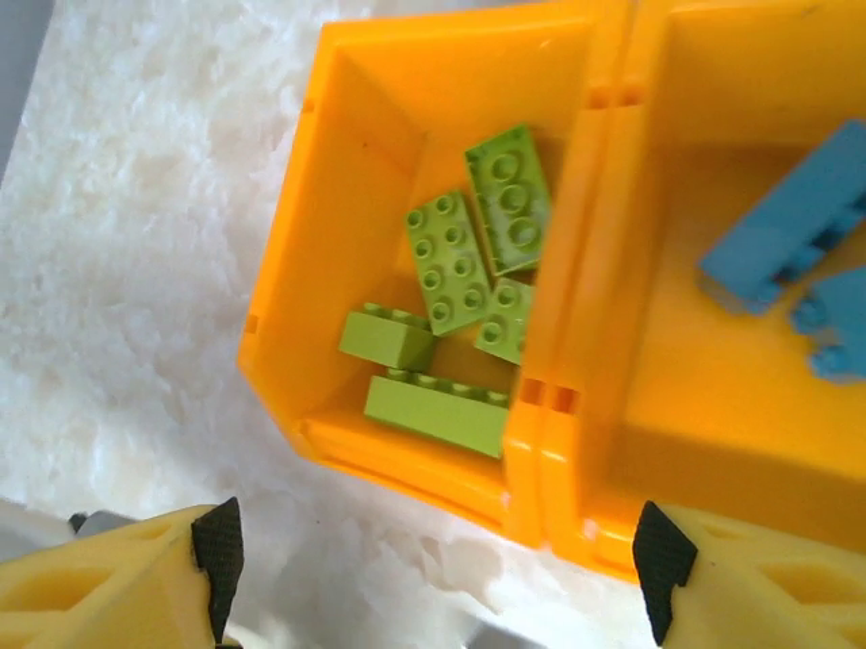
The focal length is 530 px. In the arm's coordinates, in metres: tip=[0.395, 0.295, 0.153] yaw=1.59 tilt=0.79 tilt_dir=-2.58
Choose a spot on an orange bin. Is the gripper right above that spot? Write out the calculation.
Orange bin: pixel (669, 108)
Spot straight below the gripper: (549, 494)
Gap right in the picture ≈ 0.042 m
Gap up in the picture ≈ 0.121 m
Picture right, in the arm's axes = (cos(yaw), sin(yaw)) = (cos(1.59), sin(1.59)) = (-0.019, 1.000)
Picture up, in the arm's axes = (-sin(yaw), cos(yaw)) = (-1.000, -0.019)
Move = gap right · picture right + gap up · picture up = 0.042 · (-0.019, 1.000) + 0.121 · (-1.000, -0.019) = (-0.122, 0.040) m
Target = tip + move = (0.395, 0.295) + (-0.122, 0.040) = (0.273, 0.335) m
Length of the move = √((-0.122)² + 0.040²) = 0.128 m
Lined up (within 0.02 m)? 0.128 ≥ 0.02, so no
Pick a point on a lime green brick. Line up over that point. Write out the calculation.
Lime green brick: pixel (464, 415)
Spot straight below the gripper: (549, 494)
Gap right in the picture ≈ -0.042 m
Gap up in the picture ≈ 0.025 m
Picture right, in the arm's axes = (cos(yaw), sin(yaw)) = (cos(1.59), sin(1.59)) = (-0.019, 1.000)
Picture up, in the arm's axes = (-sin(yaw), cos(yaw)) = (-1.000, -0.019)
Move = gap right · picture right + gap up · picture up = -0.042 · (-0.019, 1.000) + 0.025 · (-1.000, -0.019) = (-0.024, -0.042) m
Target = tip + move = (0.395, 0.295) + (-0.024, -0.042) = (0.371, 0.253) m
Length of the move = √((-0.024)² + (-0.042)²) = 0.048 m
Lined up before moving (within 0.02 m)? 0.048 ≥ 0.02, so no
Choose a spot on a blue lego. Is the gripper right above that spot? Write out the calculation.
Blue lego: pixel (816, 206)
Spot straight below the gripper: (549, 494)
Gap right in the picture ≈ 0.080 m
Gap up in the picture ≈ 0.085 m
Picture right, in the arm's axes = (cos(yaw), sin(yaw)) = (cos(1.59), sin(1.59)) = (-0.019, 1.000)
Picture up, in the arm's axes = (-sin(yaw), cos(yaw)) = (-1.000, -0.019)
Move = gap right · picture right + gap up · picture up = 0.080 · (-0.019, 1.000) + 0.085 · (-1.000, -0.019) = (-0.087, 0.078) m
Target = tip + move = (0.395, 0.295) + (-0.087, 0.078) = (0.308, 0.373) m
Length of the move = √((-0.087)² + 0.078²) = 0.117 m
Lined up (within 0.02 m)? 0.117 ≥ 0.02, so no
